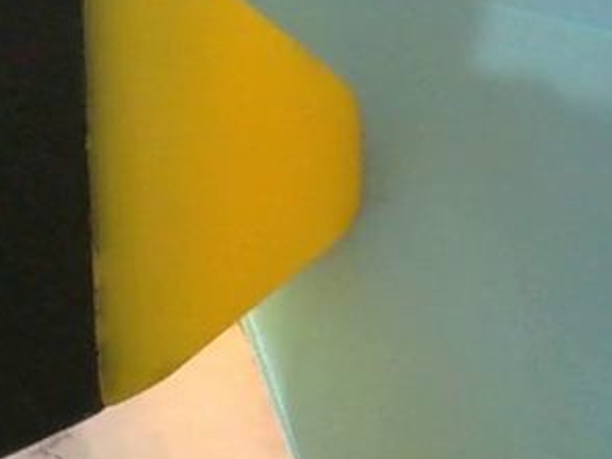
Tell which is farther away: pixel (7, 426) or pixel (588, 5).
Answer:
pixel (588, 5)
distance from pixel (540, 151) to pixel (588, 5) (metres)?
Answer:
about 0.014 meters
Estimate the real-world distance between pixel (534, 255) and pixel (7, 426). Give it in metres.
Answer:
about 0.051 meters
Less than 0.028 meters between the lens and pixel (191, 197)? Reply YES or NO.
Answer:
NO
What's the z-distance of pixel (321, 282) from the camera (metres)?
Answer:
about 0.096 meters
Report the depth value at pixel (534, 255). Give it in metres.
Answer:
about 0.081 meters
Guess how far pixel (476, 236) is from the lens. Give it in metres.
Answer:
about 0.084 meters
